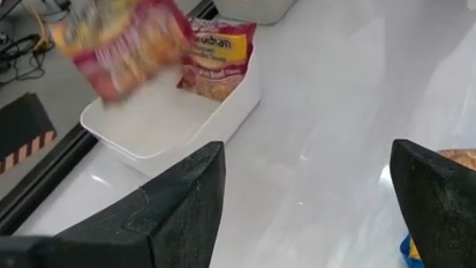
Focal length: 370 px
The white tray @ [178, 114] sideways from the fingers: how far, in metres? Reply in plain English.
The off-center distance of the white tray @ [178, 114] from the gripper centerline is 0.148 metres left.

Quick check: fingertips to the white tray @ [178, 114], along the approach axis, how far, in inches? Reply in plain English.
In the pointing direction, the distance still to close between the jaws and the white tray @ [178, 114] is 14.6 inches.

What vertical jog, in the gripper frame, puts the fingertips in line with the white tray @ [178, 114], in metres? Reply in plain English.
For the arm to point straight at the white tray @ [178, 114], its up/down shift in the gripper frame is 0.145 metres down.

